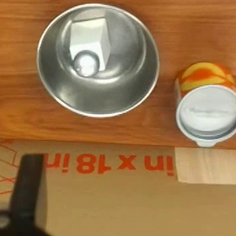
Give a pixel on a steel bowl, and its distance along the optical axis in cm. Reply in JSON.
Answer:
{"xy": [98, 100], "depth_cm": 52.4}

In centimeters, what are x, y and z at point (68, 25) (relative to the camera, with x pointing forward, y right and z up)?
(50.2, -5.1, 9.5)

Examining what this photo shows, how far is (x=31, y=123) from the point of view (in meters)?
0.575

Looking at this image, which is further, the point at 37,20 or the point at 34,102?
the point at 34,102

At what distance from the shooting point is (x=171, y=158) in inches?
23.43

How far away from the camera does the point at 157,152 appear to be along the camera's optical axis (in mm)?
604

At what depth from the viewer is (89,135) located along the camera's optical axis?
58.0 centimetres

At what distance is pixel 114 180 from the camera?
0.577 meters

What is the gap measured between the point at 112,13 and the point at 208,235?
0.817 feet

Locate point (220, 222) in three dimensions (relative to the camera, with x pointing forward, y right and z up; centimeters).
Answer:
(53.2, 10.8, -11.2)

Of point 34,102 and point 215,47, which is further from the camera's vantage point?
point 34,102

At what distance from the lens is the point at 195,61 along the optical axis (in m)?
0.523

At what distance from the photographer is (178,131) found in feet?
1.859

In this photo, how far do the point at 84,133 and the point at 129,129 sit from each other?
5.2 cm

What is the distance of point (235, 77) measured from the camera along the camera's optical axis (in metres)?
0.531

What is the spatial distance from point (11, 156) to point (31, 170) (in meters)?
0.480

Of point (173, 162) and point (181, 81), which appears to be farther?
point (173, 162)

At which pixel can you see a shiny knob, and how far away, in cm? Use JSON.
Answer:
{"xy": [85, 64], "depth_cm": 44.6}
